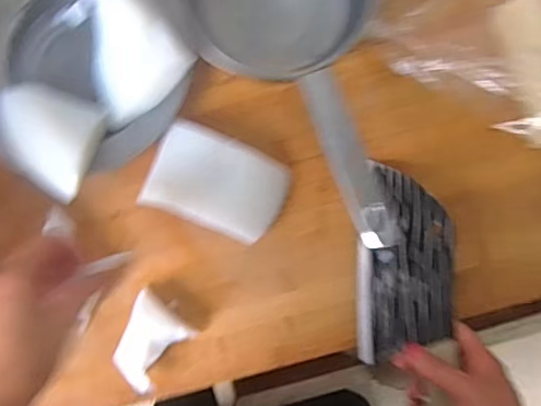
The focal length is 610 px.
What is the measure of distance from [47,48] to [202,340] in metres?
0.31

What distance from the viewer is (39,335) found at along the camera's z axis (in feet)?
1.26

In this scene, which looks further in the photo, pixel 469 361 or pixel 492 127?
pixel 492 127

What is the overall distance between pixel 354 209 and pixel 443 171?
5.16 inches

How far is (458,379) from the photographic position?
45.9 cm

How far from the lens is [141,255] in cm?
55.4

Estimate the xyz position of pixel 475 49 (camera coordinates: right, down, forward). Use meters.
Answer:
(0.176, -0.133, 0.540)

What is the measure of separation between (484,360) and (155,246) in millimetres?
288

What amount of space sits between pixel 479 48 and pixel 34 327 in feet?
1.41

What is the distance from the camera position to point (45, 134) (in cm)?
52.1

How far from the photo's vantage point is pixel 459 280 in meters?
0.56

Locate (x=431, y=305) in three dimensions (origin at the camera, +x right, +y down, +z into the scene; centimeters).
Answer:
(12.9, 8.3, 51.2)

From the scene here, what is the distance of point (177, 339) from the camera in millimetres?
530

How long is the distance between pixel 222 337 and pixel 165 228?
4.37 inches

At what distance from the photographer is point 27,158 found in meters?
0.52

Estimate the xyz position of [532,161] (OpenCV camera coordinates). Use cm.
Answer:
(21.8, -3.5, 53.1)

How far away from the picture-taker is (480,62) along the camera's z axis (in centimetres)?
51.2

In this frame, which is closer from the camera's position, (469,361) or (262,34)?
(469,361)

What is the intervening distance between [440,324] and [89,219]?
315 mm

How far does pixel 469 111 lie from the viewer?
0.54m

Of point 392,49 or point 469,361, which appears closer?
point 469,361
